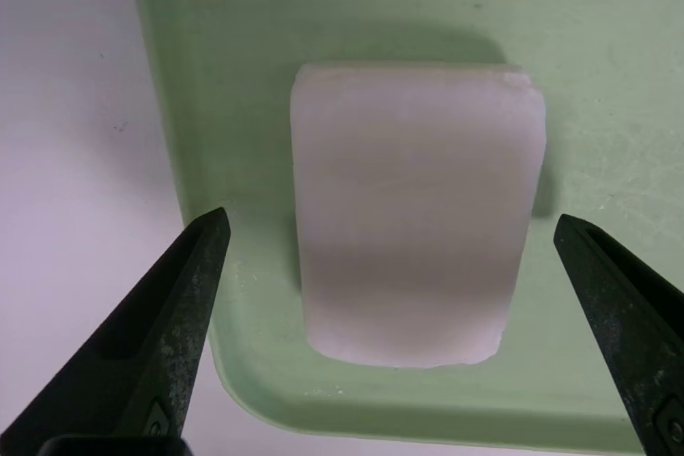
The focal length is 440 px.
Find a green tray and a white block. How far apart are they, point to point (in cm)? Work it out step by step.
Green tray: at (672, 127), depth: about 12.0 cm
White block: at (411, 209), depth: about 10.9 cm
Gap in the image plane: about 7.7 cm
Depth gap = 12.0 - 10.9 = 1.1 cm
Distance = sqrt(gap in the image plane^2 + depth gap^2) = sqrt(7.7^2 + 1.1^2) = 7.8 cm
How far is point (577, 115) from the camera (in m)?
0.121
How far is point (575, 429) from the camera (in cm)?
17.5
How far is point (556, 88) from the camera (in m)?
0.118
